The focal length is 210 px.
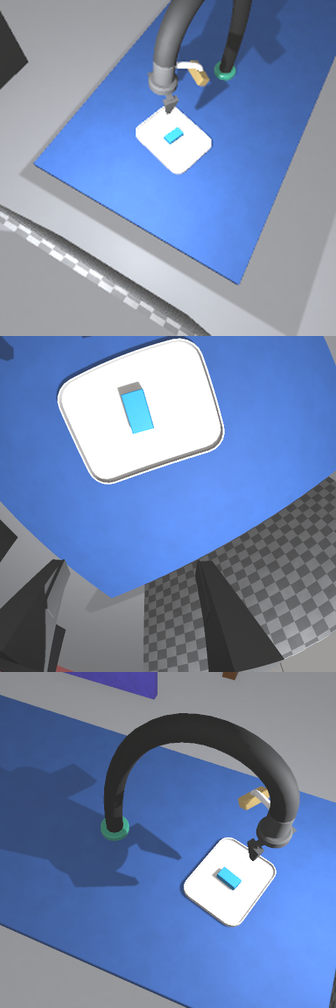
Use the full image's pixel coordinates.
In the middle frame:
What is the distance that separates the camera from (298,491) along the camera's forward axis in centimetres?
41.0

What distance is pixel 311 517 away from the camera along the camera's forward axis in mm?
537

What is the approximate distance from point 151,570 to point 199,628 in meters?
0.23

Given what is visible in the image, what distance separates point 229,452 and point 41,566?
5.655 feet

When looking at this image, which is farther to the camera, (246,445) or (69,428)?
(246,445)

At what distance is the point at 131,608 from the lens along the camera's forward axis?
5.820 ft

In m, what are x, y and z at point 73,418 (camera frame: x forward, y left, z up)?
(0.302, 0.158, 0.145)

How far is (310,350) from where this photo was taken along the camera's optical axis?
255 millimetres

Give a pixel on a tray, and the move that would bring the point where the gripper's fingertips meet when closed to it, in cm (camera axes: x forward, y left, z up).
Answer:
(169, 405), offset (19.9, -2.5, 19.5)

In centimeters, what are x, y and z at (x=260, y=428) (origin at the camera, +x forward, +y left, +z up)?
(33.7, -17.3, 13.8)

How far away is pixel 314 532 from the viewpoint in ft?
1.63

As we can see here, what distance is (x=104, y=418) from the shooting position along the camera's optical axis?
0.31m

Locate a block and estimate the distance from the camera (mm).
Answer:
(137, 411), 287 mm

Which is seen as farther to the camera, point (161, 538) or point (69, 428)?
point (161, 538)

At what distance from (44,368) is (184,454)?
0.965 feet

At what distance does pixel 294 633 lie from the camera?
0.34 metres

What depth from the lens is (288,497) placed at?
1.362ft

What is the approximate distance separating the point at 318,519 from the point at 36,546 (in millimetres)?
1720
